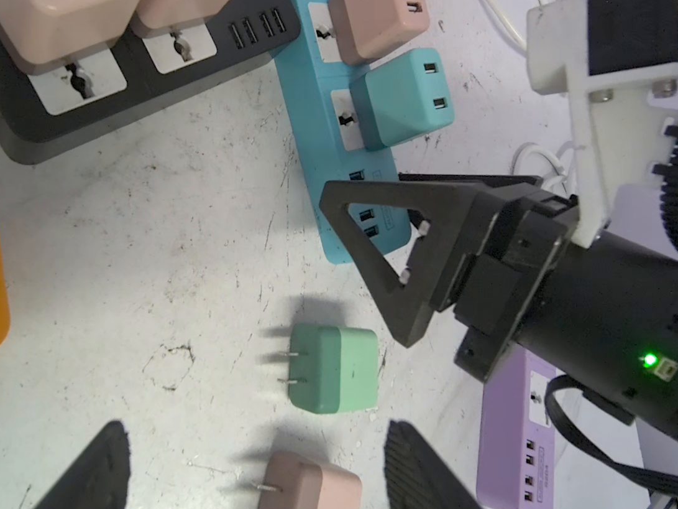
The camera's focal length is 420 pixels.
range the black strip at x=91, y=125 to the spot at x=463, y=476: 332 millimetres
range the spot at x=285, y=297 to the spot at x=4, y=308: 143 millimetres
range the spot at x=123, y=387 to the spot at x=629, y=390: 196 millimetres
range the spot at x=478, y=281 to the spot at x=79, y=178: 172 millimetres
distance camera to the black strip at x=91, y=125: 150 millimetres
